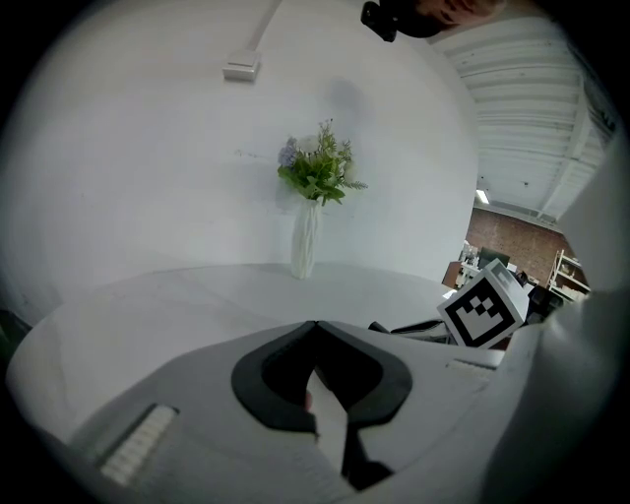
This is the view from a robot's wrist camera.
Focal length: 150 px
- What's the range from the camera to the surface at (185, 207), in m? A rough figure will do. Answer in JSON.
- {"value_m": 0.31}
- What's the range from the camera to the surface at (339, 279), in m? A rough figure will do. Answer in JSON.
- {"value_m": 0.44}
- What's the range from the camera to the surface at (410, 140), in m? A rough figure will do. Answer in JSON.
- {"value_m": 0.50}
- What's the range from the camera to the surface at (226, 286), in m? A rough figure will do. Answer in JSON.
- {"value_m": 0.31}
